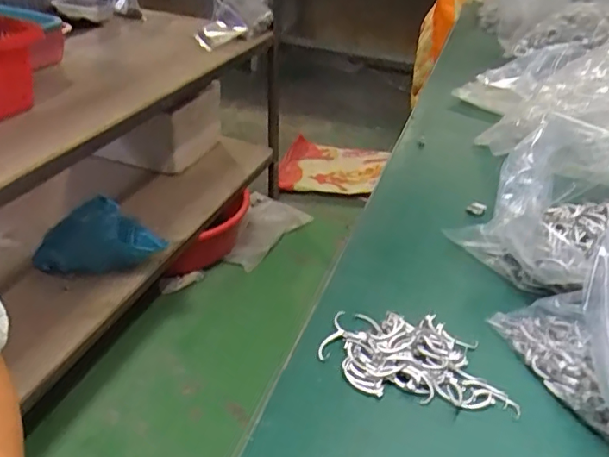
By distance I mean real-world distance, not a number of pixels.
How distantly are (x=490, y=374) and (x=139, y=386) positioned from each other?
0.997 m

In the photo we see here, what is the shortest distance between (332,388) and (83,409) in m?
1.008

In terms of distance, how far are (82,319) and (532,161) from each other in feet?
3.274

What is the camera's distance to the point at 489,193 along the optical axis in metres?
0.571

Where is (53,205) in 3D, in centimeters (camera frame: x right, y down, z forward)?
(-72.4, -6.6, 160.7)

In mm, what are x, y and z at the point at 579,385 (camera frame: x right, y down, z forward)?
(184, 105, 373)

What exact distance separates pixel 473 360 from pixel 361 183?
147.7cm

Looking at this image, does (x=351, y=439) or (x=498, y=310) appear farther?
(x=498, y=310)

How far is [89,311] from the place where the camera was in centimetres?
117.2

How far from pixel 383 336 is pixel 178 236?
111.5cm

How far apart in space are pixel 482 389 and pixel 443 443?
0.055 m

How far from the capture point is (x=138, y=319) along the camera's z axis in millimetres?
1439

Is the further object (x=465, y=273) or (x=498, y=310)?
(x=465, y=273)

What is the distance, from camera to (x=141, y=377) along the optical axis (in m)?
1.253

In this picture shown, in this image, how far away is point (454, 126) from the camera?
773 mm

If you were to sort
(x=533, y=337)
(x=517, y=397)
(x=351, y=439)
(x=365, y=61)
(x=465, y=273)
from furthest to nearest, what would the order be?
(x=365, y=61)
(x=465, y=273)
(x=533, y=337)
(x=517, y=397)
(x=351, y=439)

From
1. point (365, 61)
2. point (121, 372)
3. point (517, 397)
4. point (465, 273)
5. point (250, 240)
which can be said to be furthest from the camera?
point (365, 61)

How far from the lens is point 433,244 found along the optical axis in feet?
1.727

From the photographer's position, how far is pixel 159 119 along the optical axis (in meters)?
1.576

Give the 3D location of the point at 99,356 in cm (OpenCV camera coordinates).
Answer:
(-50.8, 31.7, 138.3)

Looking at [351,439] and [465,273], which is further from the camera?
[465,273]

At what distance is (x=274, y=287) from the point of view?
1500 millimetres

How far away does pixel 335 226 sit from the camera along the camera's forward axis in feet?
5.643
